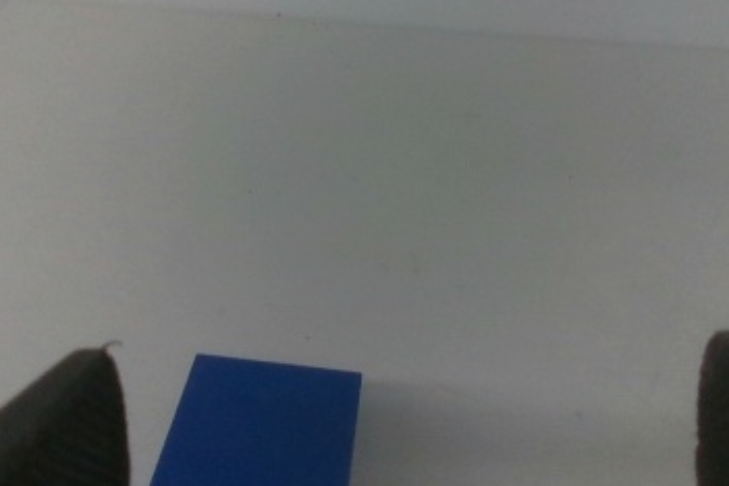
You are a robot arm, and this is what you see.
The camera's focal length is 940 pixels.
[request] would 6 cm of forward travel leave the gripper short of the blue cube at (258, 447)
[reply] Yep
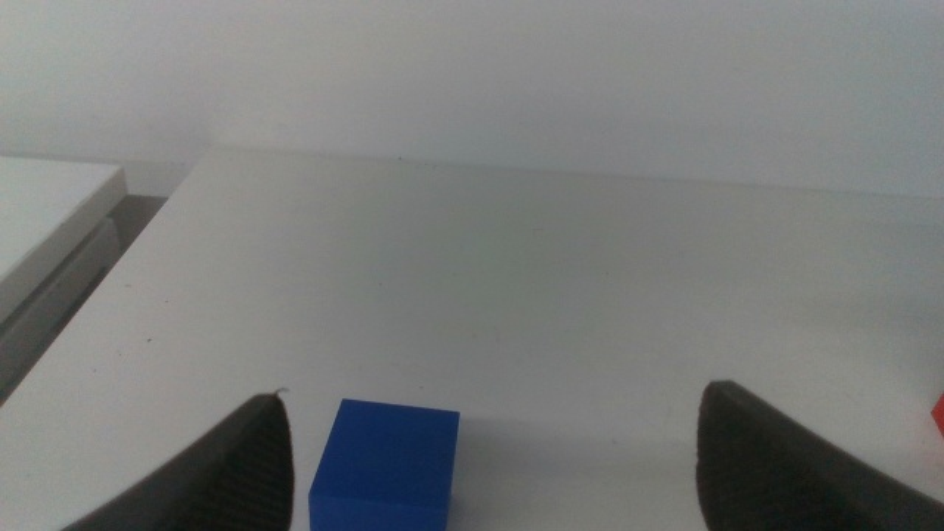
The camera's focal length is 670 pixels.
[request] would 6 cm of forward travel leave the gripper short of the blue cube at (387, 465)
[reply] Yep
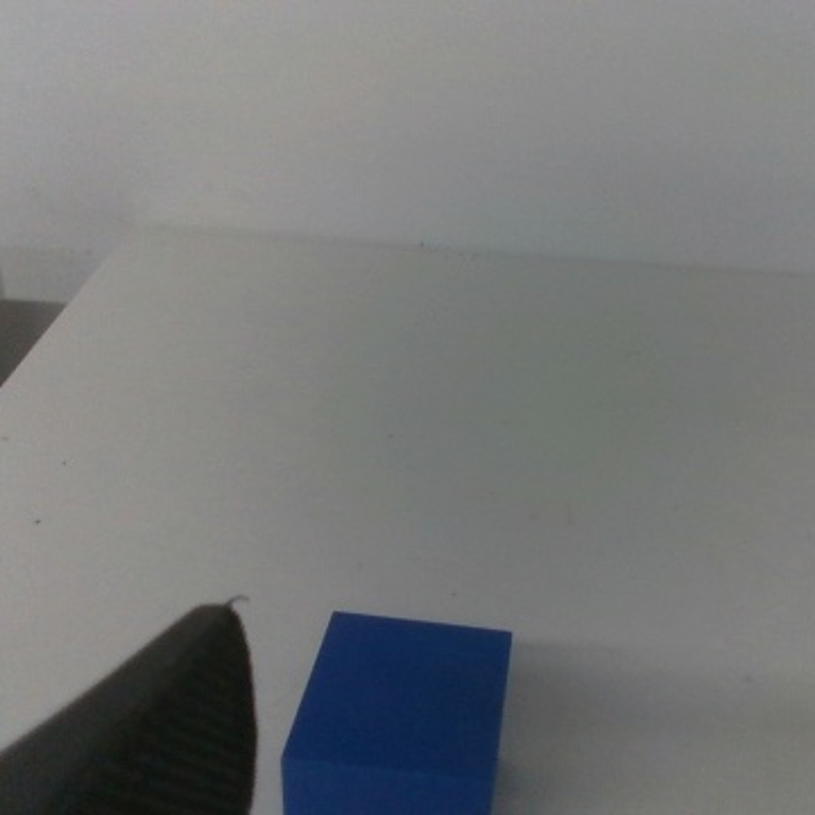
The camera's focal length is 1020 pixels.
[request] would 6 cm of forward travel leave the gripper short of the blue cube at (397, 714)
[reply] Yep
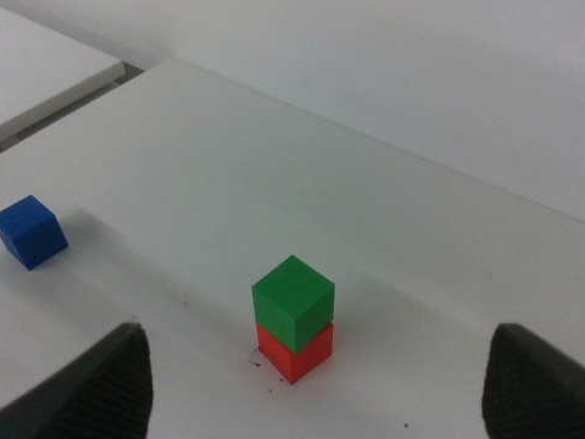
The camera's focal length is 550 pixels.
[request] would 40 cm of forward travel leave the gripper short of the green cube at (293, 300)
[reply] Nope
